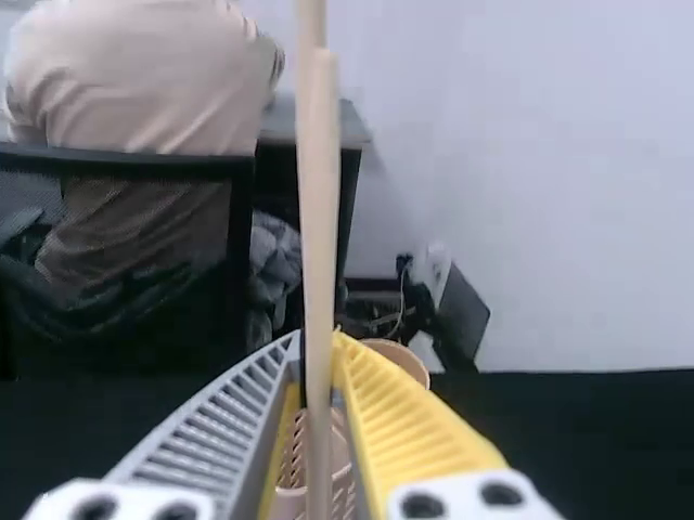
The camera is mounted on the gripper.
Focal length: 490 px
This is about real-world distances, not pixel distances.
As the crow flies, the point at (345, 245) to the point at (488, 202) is 0.59 metres.
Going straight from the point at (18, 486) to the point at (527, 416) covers 0.54 metres.
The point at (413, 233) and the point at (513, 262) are 0.59 metres apart.
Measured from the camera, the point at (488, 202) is 1.37 metres away.
